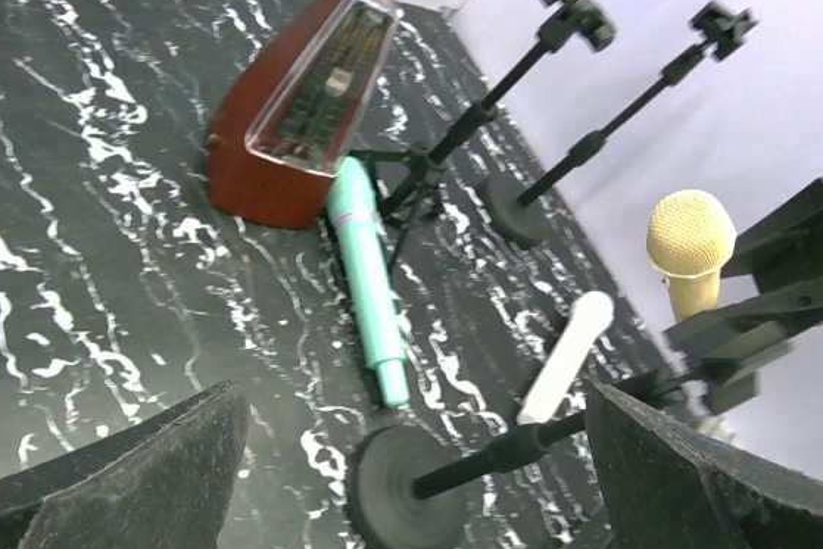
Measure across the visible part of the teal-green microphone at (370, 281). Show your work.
Physical size ~ 3.6 cm
Edges: (349, 286), (389, 278)
Size in pixels = sqrt((389 - 349)**2 + (286 - 278)**2) = 41 px
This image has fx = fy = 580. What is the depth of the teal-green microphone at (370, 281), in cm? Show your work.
Distance from the camera = focal length * physical size / size in pixels = 580 * 3.6 / 41 = 50.9 cm
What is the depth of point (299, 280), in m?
0.487
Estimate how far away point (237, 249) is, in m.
0.465
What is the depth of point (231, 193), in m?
0.459
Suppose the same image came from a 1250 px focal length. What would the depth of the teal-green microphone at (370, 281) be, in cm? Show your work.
Distance from the camera = focal length * physical size / size in pixels = 1250 * 3.6 / 41 = 109.8 cm
